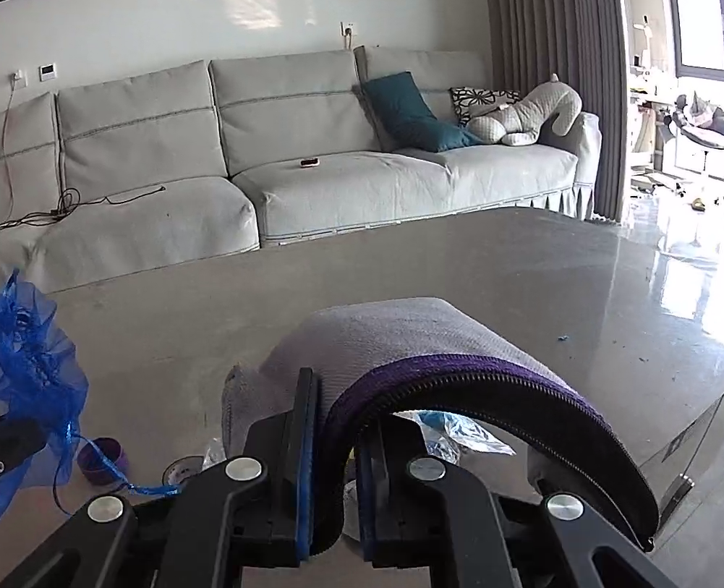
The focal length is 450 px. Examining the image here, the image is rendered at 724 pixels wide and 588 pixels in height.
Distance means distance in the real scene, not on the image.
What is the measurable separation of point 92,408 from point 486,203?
1586mm

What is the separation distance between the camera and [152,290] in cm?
68.4

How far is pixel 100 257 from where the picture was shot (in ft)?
3.763

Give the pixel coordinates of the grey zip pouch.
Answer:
[409,337]

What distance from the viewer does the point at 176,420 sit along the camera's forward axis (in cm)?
39.8

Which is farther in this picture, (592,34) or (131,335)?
(592,34)

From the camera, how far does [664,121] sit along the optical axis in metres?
2.609

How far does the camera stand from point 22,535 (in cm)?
24.5

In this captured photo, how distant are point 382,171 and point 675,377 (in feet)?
4.119

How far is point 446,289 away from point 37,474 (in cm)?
55.5

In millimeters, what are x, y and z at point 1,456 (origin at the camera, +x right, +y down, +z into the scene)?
(-141, 66, 123)

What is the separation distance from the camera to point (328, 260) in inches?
29.63

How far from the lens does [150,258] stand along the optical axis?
1215 millimetres

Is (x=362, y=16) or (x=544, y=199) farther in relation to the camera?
(x=362, y=16)

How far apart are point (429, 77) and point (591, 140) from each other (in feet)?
2.896

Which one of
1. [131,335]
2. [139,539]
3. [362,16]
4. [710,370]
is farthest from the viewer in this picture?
[362,16]

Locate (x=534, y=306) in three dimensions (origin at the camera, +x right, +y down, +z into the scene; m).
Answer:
(0.233, 0.018, 0.567)

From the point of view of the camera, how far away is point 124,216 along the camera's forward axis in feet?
3.958
